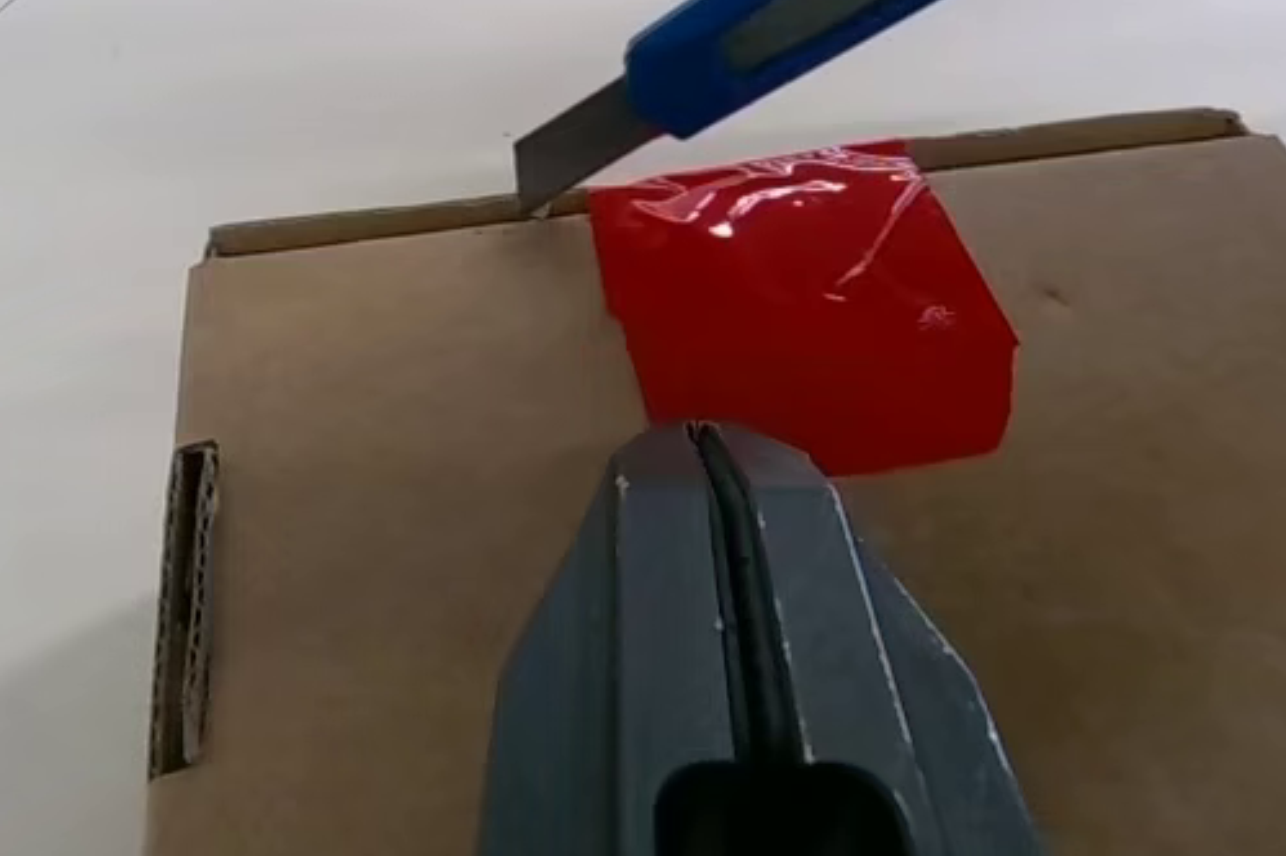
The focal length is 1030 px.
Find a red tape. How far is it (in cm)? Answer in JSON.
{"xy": [800, 300], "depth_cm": 11.7}
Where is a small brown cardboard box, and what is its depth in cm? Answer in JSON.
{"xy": [1189, 586], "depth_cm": 10.0}
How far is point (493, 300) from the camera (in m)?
0.124
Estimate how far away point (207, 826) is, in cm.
8.5
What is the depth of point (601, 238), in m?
0.125
